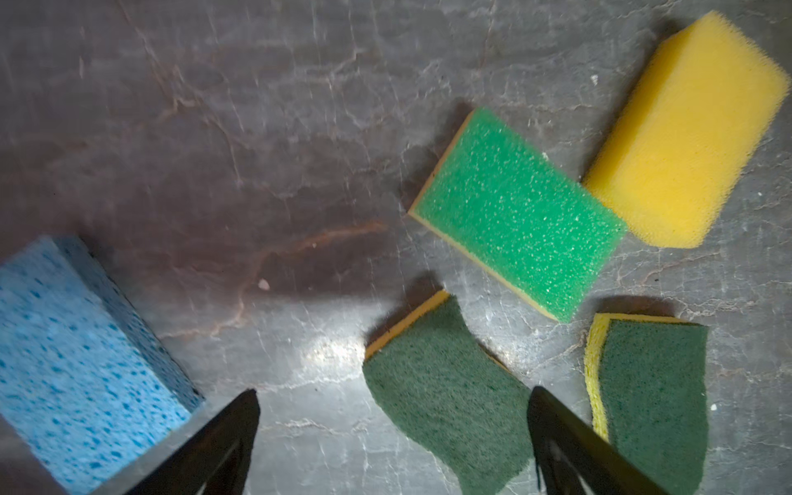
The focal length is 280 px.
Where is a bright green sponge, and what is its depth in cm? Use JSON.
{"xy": [496, 201], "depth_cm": 15.8}
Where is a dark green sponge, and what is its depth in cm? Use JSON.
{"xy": [446, 394], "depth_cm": 16.0}
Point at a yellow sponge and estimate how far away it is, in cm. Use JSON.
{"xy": [710, 91], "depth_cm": 16.0}
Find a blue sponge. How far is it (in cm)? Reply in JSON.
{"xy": [97, 392], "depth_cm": 15.2}
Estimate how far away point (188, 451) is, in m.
0.068
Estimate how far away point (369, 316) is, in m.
0.177
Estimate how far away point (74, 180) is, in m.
0.157
